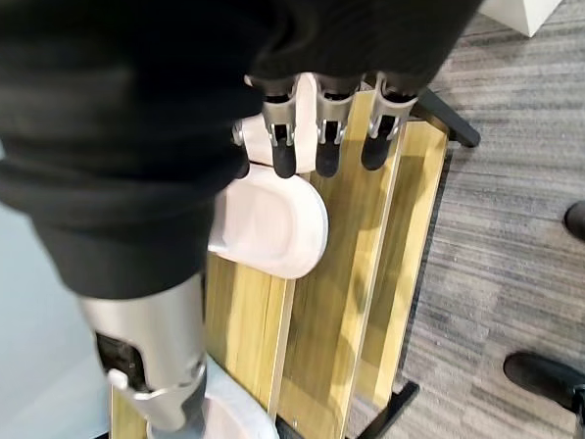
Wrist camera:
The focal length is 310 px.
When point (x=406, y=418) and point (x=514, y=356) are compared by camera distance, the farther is point (x=406, y=418).
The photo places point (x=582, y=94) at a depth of 50 centimeters.
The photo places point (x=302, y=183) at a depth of 25 centimeters.
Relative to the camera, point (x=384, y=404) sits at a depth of 59 centimeters.
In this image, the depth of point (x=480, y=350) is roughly 58 centimeters.
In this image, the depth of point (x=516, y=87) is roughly 55 centimeters.
